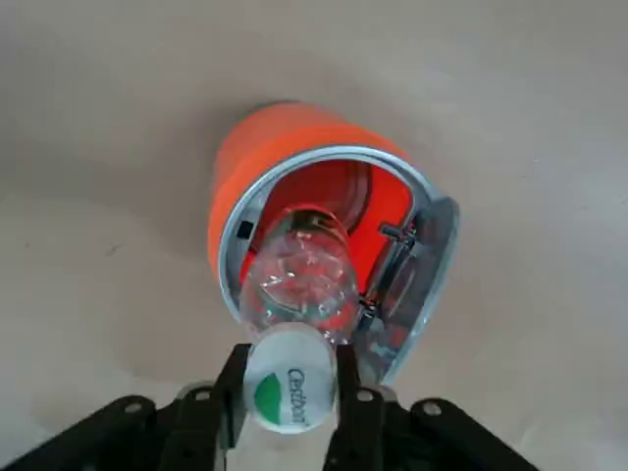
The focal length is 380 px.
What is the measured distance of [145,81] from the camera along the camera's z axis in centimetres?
37.6

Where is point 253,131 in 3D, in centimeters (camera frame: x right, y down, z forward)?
(-5.3, -9.4, 32.8)

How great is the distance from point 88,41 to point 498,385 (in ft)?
2.481

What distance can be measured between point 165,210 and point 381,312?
0.934 ft

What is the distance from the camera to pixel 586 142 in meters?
0.508

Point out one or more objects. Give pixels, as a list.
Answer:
- water bottle (299,280)

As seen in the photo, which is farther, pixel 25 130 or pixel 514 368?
pixel 514 368

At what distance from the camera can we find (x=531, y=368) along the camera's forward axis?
663 millimetres

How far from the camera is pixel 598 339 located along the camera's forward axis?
2.199ft

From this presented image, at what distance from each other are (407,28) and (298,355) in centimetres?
40.0

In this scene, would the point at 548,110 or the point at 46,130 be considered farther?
the point at 548,110

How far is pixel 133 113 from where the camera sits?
384 millimetres

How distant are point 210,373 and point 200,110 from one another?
1.142ft

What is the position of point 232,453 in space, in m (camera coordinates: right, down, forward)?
(-0.130, 0.333, 0.590)

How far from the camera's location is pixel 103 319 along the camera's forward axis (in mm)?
465

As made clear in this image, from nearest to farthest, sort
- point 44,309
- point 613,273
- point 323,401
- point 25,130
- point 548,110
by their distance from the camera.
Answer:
point 323,401 < point 25,130 < point 44,309 < point 548,110 < point 613,273

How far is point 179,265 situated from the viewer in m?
0.459

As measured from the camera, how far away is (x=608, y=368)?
2.335 feet
